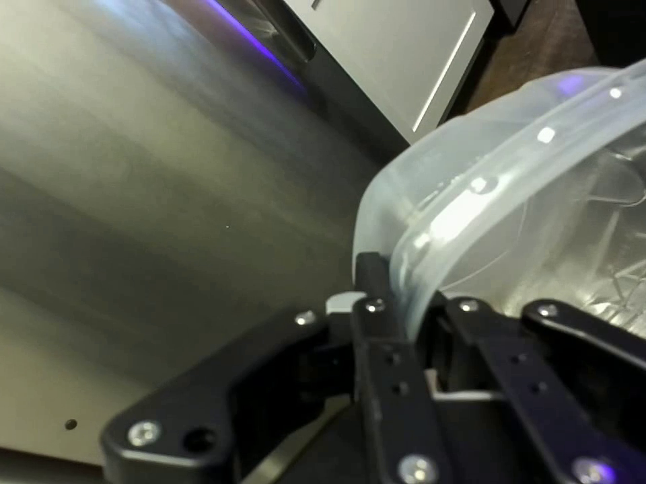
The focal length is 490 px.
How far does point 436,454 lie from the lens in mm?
73

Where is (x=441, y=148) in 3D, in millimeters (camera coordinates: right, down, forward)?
(41, -32, 173)

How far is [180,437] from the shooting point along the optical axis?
0.083 m

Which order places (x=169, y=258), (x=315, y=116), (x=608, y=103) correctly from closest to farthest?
(x=608, y=103)
(x=169, y=258)
(x=315, y=116)

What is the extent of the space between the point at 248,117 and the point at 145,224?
23.0 cm

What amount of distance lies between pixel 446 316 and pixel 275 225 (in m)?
0.706

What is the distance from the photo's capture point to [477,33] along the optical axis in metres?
1.501

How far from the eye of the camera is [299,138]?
32.72 inches

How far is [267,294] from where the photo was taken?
2.739ft

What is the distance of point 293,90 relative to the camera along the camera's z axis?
809 millimetres

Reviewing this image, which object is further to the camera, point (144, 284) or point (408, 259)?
point (144, 284)

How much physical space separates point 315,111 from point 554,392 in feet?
2.613

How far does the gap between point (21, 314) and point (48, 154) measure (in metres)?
0.200

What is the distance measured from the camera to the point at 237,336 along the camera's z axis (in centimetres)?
80.6

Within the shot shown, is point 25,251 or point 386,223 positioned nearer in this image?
point 386,223

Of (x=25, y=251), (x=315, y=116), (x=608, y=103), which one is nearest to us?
(x=608, y=103)

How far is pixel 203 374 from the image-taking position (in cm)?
9.9

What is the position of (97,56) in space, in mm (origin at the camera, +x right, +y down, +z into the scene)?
(-282, -233, 607)

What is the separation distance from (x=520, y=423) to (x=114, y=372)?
0.694 m

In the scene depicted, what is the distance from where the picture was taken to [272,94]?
782mm

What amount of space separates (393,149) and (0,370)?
75.6 centimetres

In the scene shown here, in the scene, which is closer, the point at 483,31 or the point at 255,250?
the point at 255,250

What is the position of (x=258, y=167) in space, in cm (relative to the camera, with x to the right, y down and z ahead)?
(-10.3, -12.0, 78.4)
